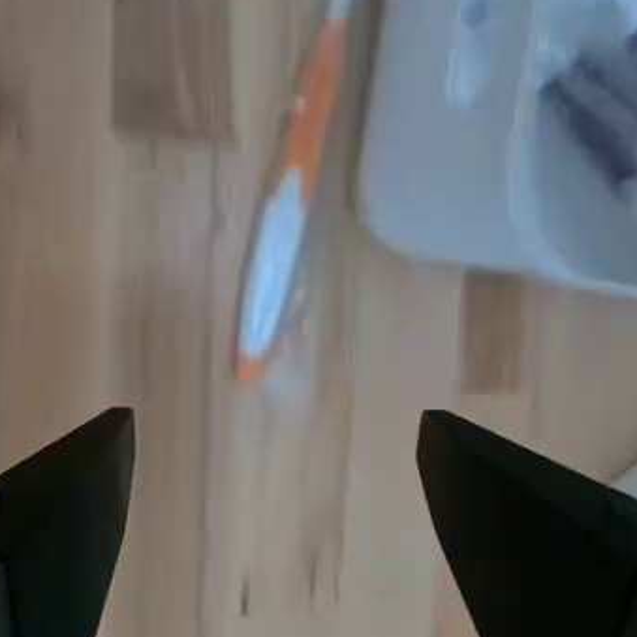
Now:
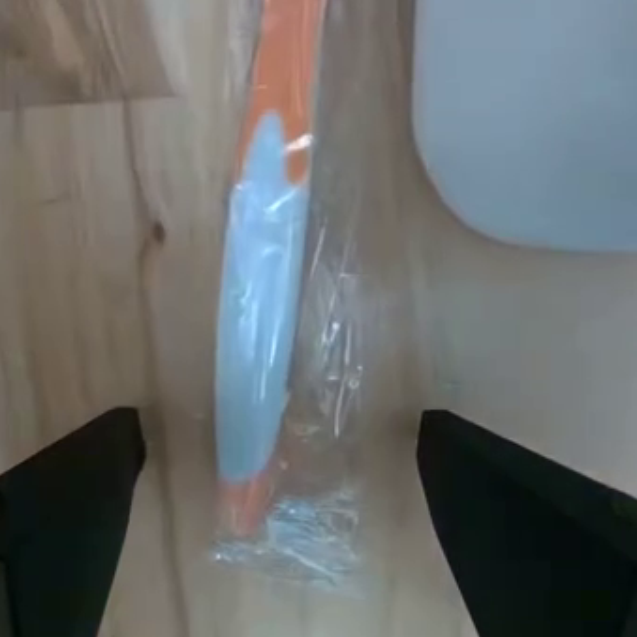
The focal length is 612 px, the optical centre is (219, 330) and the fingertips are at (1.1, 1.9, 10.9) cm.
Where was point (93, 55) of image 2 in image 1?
[199, 108]
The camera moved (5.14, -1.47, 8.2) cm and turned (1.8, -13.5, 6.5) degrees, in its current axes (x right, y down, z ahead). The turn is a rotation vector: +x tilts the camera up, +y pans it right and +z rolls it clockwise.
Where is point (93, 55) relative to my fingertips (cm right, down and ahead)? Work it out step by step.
Match in image 1: (199, 108)
Lens distortion: small
Corrected for the turn = (199, 108) rotated by (-1.8, 13.5, -6.5) degrees = (320, 122)
Parallax in x = 320 - 93 = 227 px
Pixels from centre = 320 - 219 = 101 px
Depth = (focal length × move right - pixels from centre × move ahead) / parallax = (612 × 5.14 - 101 × 8.2) / 227 = (3145.68 - 828.2) / 227 = 2317.48 / 227 = 10.2 cm
Right of the camera = (x - centre x) × depth / focal length = (93 - 219) × 10.2 / 612 = -2.1 cm
Down from the camera = (y - centre y) × depth / focal length = (55 - 330) × 10.2 / 612 = -4.6 cm
From the fingertips = (right, down, depth) - fingertips = (-2.1, -4.6, 10.2) - (1.1, 1.9, 10.9) = (-3.2, -6.5, -0.7) cm
Would closing now pinch that exact spot? no
